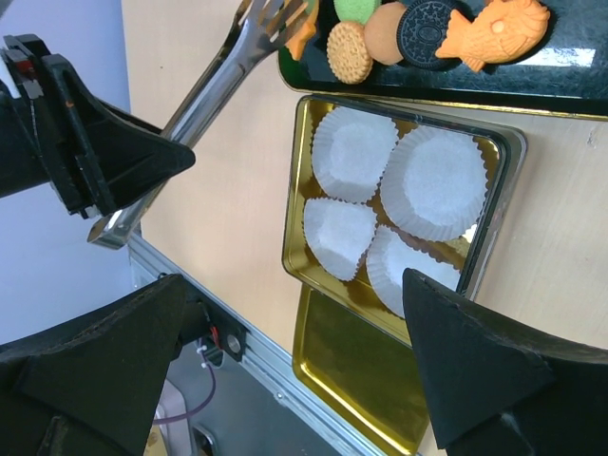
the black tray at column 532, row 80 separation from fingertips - 0.21 meters.
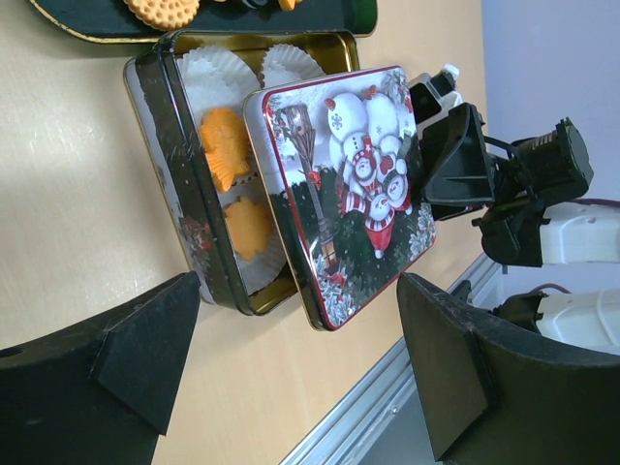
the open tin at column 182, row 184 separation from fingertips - 0.12 meters.
